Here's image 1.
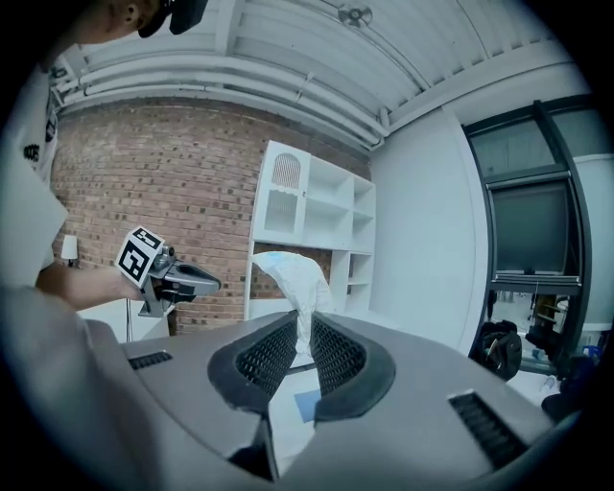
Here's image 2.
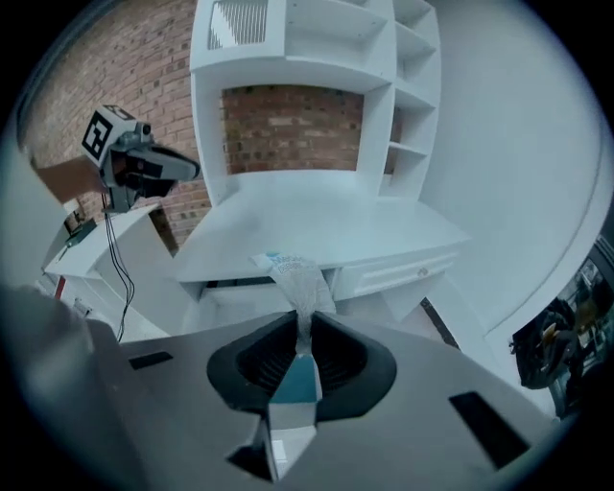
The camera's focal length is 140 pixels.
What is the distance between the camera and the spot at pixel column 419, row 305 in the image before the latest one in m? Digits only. 1.003
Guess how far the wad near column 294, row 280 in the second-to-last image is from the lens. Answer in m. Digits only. 0.114
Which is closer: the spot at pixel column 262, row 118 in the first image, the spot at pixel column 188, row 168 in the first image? spot at pixel column 188, row 168 in the first image
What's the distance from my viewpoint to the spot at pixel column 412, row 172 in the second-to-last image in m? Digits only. 1.170
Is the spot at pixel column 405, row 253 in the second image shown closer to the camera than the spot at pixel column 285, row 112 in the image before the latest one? Yes
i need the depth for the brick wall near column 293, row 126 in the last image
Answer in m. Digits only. 0.629
